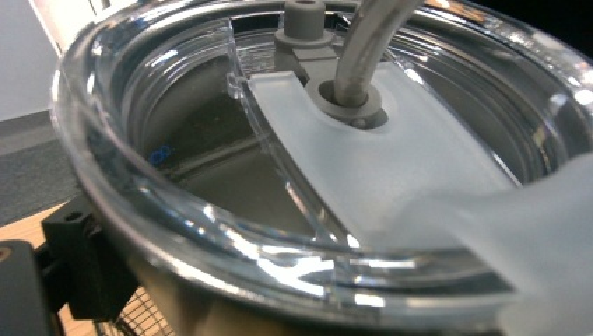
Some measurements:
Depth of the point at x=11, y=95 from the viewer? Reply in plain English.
Roughly 1.30 meters.
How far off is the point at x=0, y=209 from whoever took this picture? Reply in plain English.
Maybe 1.09 meters.
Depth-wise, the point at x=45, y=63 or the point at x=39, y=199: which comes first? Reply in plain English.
I'd say the point at x=39, y=199.
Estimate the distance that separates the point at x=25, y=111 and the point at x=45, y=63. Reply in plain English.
The distance is about 0.25 meters.
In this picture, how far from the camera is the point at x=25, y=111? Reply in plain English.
1.36 meters or so.
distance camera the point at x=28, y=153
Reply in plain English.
It's about 1.29 meters away.
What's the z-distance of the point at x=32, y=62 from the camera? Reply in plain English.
1.27 meters or so.
